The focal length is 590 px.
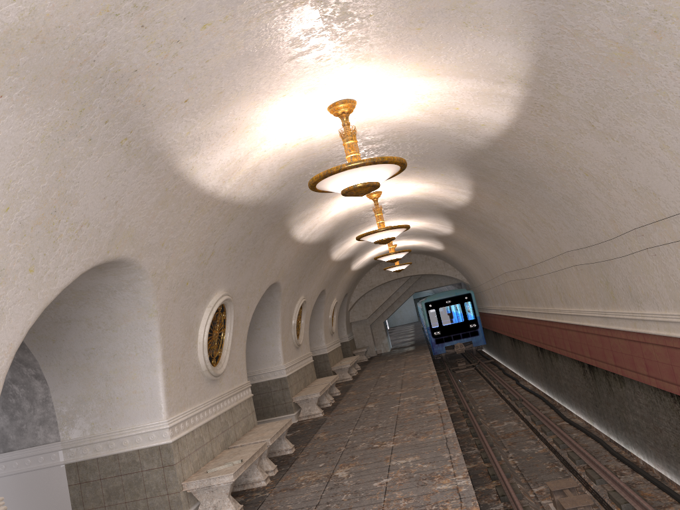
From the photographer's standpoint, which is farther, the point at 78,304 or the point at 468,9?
the point at 78,304

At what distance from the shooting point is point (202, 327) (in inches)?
304

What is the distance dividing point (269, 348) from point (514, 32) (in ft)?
31.1

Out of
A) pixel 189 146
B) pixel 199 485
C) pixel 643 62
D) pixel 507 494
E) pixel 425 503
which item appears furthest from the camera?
pixel 507 494

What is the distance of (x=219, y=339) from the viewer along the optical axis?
28.9 ft

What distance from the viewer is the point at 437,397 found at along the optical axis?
38.2 feet

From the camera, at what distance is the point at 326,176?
5516mm

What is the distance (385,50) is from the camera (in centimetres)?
484

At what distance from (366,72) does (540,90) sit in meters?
1.53

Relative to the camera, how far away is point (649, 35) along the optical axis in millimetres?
3636

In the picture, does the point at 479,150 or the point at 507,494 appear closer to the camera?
the point at 479,150

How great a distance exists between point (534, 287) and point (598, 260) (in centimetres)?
479

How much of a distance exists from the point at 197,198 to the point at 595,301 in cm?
599

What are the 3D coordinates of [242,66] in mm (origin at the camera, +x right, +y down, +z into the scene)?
(-743, -1433, 4467)

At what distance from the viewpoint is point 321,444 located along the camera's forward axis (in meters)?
9.55

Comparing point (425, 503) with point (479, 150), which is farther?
point (479, 150)

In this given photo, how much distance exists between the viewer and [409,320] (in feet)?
204

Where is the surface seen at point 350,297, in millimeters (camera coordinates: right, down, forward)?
(465, 1817, 24977)

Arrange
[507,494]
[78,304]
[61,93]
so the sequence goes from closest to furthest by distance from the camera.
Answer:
[61,93] → [78,304] → [507,494]

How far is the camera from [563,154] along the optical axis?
6.20m

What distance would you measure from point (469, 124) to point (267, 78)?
271cm

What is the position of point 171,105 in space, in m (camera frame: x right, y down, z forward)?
(-1.26, -1.11, 4.40)

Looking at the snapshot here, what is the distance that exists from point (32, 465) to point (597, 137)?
6.96m
